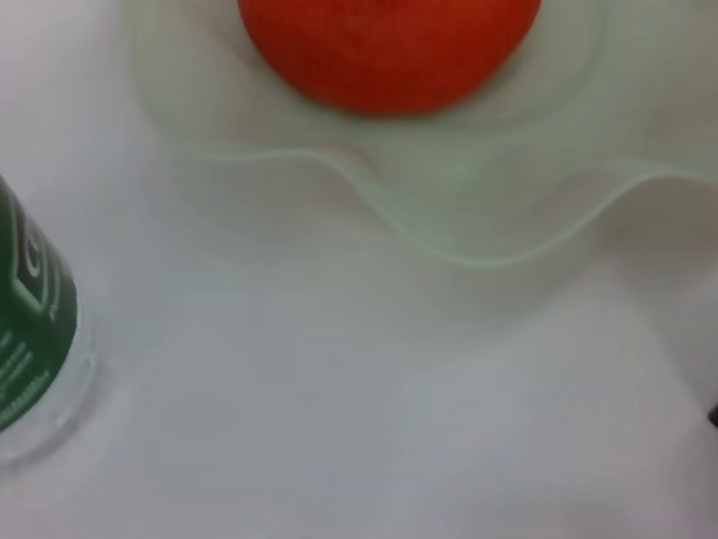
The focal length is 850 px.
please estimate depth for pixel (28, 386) approx. 18.0 centimetres
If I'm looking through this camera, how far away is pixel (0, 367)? approx. 16.7 centimetres
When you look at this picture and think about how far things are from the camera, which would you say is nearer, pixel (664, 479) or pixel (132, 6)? pixel (664, 479)
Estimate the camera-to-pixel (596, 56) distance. approx. 25.8 centimetres
